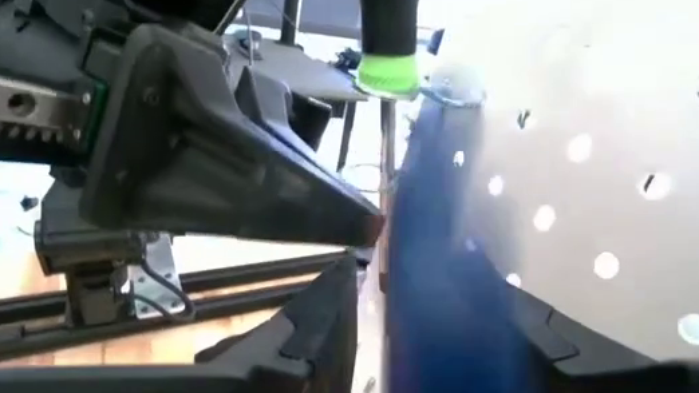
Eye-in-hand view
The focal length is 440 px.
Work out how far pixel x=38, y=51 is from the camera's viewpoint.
0.132 meters

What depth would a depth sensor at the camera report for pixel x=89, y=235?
0.400 meters

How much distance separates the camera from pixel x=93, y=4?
0.131 meters

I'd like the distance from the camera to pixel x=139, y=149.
0.117 meters

